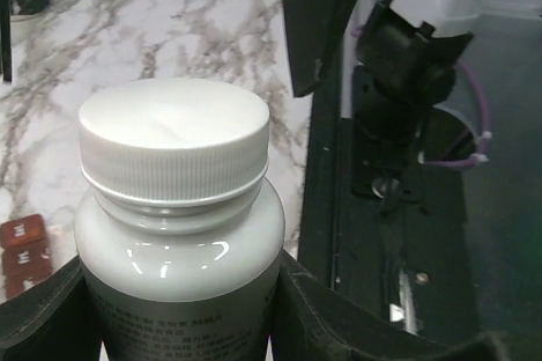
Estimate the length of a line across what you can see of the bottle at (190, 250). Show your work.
Physical size: about 4.4 cm
Endpoints: (79, 250), (280, 250)
Apparent size = 280 - 79 = 201 px
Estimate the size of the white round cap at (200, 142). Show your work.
Physical size: about 3.5 cm
Endpoints: (81, 142), (267, 142)
Apparent size = 267 - 81 = 186 px
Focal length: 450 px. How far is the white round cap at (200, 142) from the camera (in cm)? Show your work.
Distance from the camera = focal length * physical size / apparent size = 450 * 3.5 / 186 = 8.5 cm
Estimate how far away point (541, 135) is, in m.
0.51
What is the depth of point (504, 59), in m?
0.58
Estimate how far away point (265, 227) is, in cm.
9.8
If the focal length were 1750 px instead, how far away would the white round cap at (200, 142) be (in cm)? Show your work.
Distance from the camera = focal length * physical size / apparent size = 1750 * 3.5 / 186 = 32.9 cm
